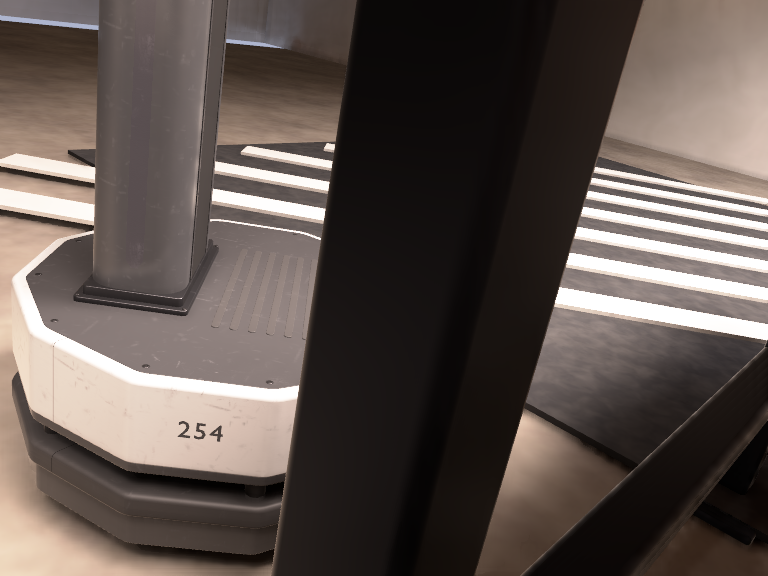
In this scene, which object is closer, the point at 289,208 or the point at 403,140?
the point at 403,140

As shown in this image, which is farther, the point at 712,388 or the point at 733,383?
the point at 712,388

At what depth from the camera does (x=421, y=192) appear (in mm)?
182

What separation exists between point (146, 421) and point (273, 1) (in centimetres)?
752.9

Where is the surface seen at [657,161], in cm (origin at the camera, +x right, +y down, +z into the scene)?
(180.3, -83.4, 457.4)

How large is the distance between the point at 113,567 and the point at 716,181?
4265 millimetres

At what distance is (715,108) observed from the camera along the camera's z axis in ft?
15.696

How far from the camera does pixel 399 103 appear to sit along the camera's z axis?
0.597 ft

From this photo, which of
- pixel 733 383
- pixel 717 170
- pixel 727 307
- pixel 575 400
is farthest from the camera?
pixel 717 170

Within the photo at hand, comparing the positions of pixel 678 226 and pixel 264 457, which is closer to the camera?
pixel 264 457

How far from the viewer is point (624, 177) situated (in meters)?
3.653

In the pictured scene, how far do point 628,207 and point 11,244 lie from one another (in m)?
2.398

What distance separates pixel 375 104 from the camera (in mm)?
187

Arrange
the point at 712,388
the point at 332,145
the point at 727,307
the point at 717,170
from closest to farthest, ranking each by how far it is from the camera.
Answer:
1. the point at 712,388
2. the point at 727,307
3. the point at 332,145
4. the point at 717,170

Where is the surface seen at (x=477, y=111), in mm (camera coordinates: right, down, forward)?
(22, -42, 167)

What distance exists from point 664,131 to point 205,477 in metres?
5.008

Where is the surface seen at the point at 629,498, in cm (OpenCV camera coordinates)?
(22.6, 19.3, 63.8)

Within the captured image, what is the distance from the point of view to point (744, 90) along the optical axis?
15.248 feet

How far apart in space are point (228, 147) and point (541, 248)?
2669 millimetres

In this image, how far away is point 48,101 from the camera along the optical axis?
3.007m

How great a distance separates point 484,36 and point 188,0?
2.144 ft

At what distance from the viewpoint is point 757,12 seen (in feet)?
14.824

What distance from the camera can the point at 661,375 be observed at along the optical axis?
149.3 centimetres
